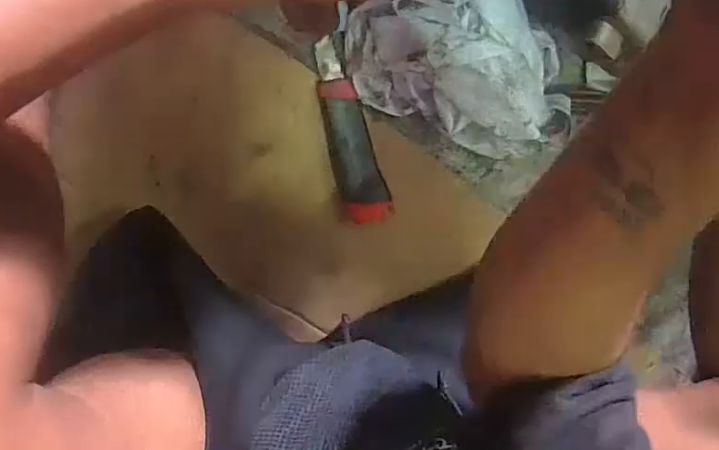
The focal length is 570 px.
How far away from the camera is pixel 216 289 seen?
438 mm

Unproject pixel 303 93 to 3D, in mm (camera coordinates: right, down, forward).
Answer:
(-44, -107, 460)

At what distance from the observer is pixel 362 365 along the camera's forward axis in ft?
1.379

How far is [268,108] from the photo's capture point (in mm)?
459

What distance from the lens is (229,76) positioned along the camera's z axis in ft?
1.458

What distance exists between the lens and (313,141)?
18.69 inches

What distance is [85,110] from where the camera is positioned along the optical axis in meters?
0.419

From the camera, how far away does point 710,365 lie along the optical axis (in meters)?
0.444

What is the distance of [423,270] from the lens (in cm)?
53.8

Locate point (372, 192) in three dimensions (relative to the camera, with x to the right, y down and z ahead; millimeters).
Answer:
(12, -28, 492)

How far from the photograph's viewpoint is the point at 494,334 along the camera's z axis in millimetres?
286

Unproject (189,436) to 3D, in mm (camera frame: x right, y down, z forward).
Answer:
(-89, 116, 287)
